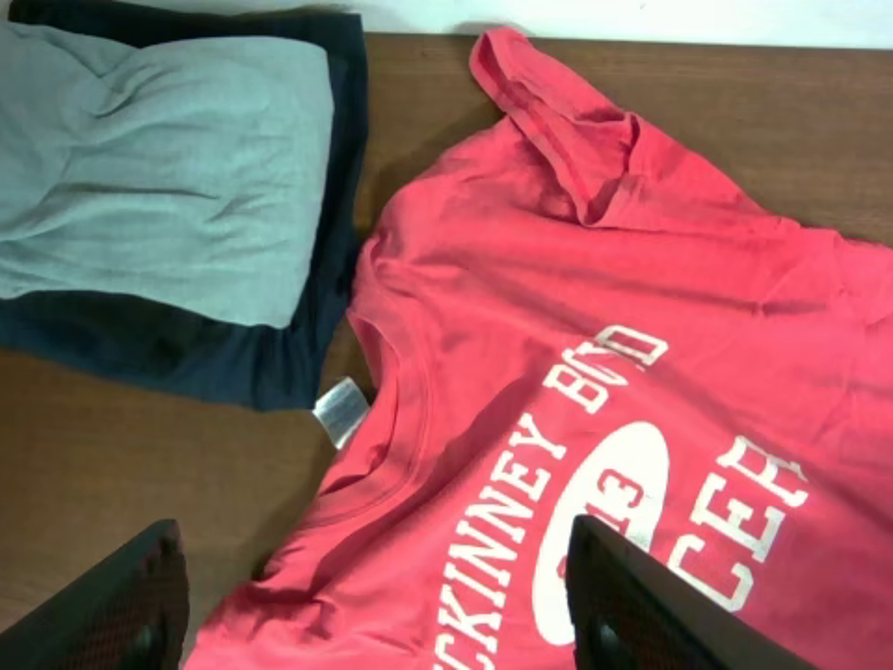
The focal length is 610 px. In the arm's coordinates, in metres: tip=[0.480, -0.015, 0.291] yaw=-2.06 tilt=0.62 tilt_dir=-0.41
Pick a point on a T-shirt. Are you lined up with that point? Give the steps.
T-shirt: at (674, 365)
Where the gripper would land if lowered vertically: (404, 462)
Offset right in the picture ≈ 0.174 m
Offset up in the picture ≈ 0.062 m
Picture right, in the arm's axes = (cos(yaw), sin(yaw)) = (cos(-2.06), sin(-2.06)) = (-0.470, -0.883)
Picture up, in the arm's axes = (-sin(yaw), cos(yaw)) = (0.883, -0.470)
Move = offset right × picture right + offset up × picture up = 0.174 × (-0.470, -0.883) + 0.062 × (0.883, -0.470) = (-0.027, -0.183) m
New position = tip + move = (0.480, -0.015) + (-0.027, -0.183) = (0.453, -0.198) m
Length of the move = √((-0.027)² + (-0.183)²) = 0.185 m
Lined up (within 0.02 m)? 0.185 ≥ 0.02, so no
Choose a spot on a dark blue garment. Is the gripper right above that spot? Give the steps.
Dark blue garment: at (149, 345)
Where the gripper would land if lowered vertically: (404, 462)
Offset right in the picture ≈ -0.154 m
Offset up in the picture ≈ 0.070 m
Picture right, in the arm's axes = (cos(yaw), sin(yaw)) = (cos(-2.06), sin(-2.06)) = (-0.470, -0.883)
Picture up, in the arm's axes = (-sin(yaw), cos(yaw)) = (0.883, -0.470)
Move = offset right × picture right + offset up × picture up = -0.154 × (-0.470, -0.883) + 0.070 × (0.883, -0.470) = (0.134, 0.103) m
New position = tip + move = (0.480, -0.015) + (0.134, 0.103) = (0.614, 0.088) m
Length of the move = √(0.134² + 0.103²) = 0.169 m
Lined up (within 0.02 m)? 0.169 ≥ 0.02, so no
